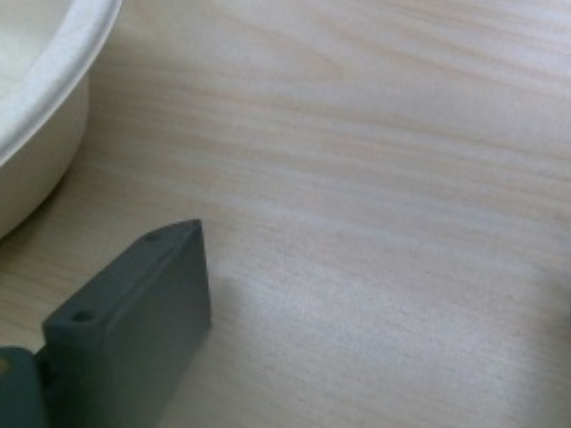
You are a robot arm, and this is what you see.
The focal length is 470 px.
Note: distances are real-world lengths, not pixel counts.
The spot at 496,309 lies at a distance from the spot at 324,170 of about 5.7 centimetres.
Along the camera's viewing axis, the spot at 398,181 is 12.5 centimetres out.
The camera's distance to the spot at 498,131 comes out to 12.9 centimetres.
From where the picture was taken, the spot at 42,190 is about 13.0 centimetres away.
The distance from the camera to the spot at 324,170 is 12.9 centimetres.
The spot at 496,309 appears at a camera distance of 10.6 centimetres.
